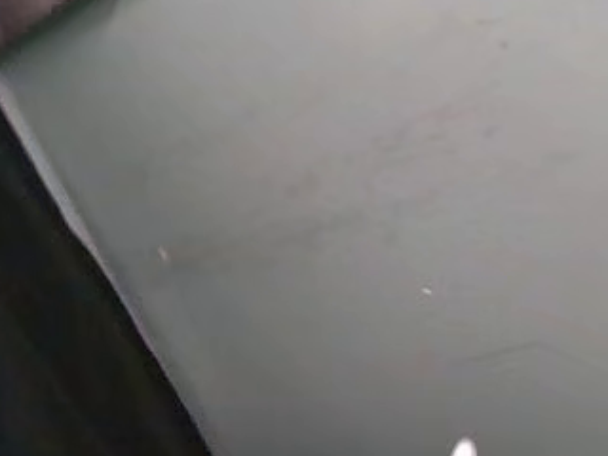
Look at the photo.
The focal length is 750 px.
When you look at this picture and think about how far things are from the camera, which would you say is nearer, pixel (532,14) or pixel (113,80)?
Pixel (532,14).

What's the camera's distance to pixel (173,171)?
0.922 m.

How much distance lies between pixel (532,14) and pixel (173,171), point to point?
0.462 m.

